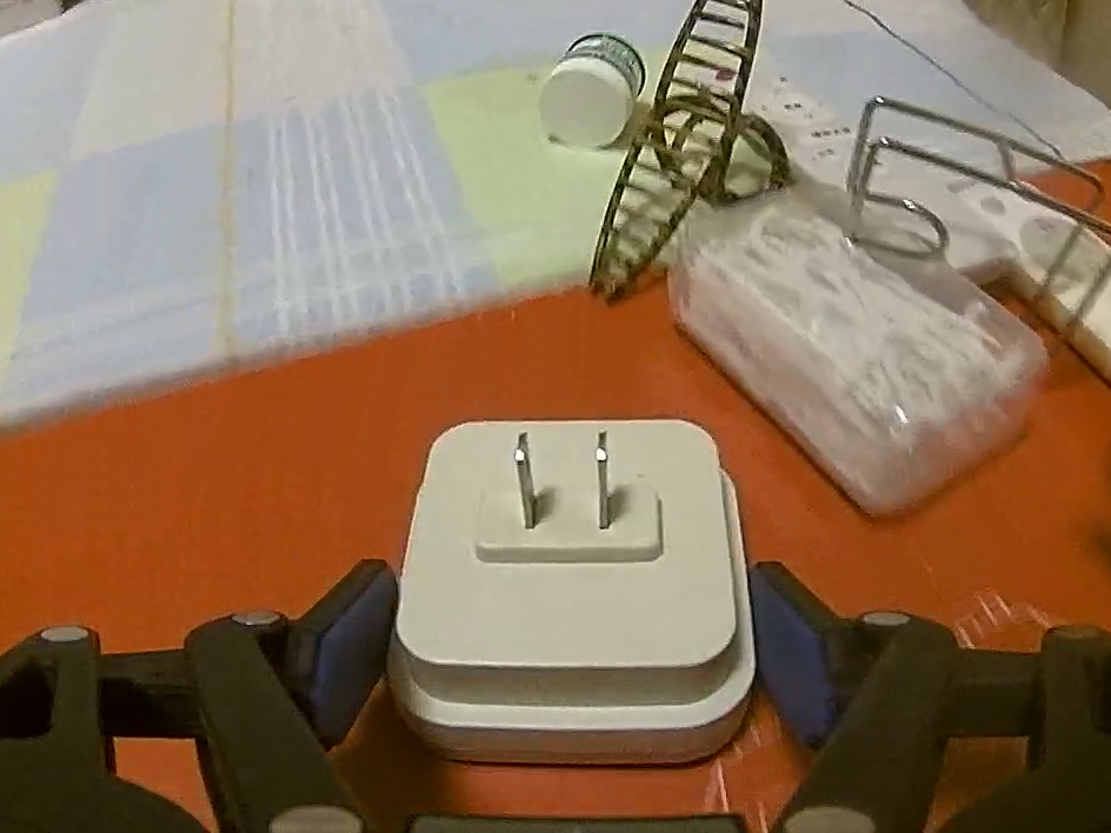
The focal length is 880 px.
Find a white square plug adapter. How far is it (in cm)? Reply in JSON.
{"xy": [569, 571], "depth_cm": 13.8}
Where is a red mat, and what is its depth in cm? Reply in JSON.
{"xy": [186, 488], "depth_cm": 19.1}
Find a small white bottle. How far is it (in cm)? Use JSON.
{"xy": [592, 88], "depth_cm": 28.0}
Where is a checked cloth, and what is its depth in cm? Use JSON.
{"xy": [221, 124], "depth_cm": 31.2}
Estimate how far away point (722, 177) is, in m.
0.255
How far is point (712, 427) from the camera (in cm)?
20.6
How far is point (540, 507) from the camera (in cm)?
14.5
